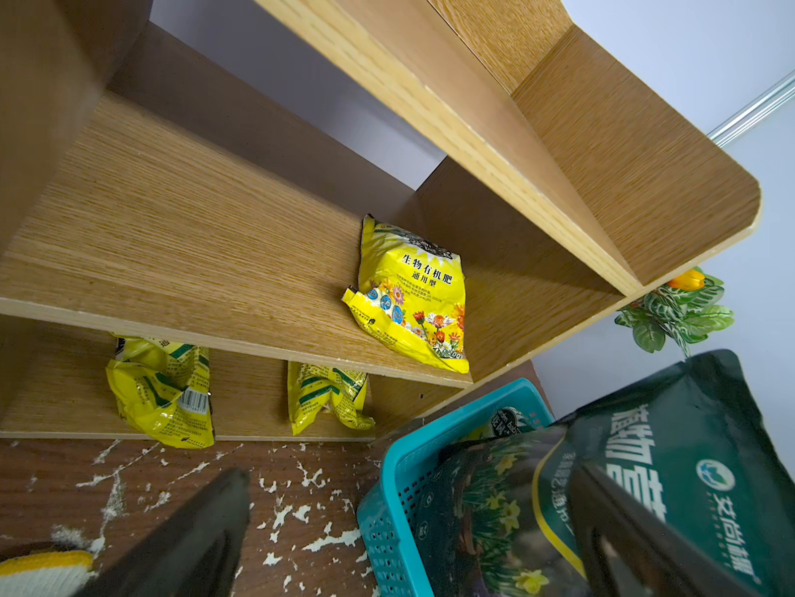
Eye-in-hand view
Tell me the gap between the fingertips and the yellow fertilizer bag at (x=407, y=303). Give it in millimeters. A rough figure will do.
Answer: 165 mm
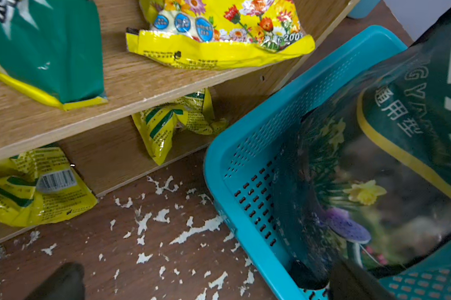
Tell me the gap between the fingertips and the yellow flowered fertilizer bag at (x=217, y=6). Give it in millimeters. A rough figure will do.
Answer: 134 mm
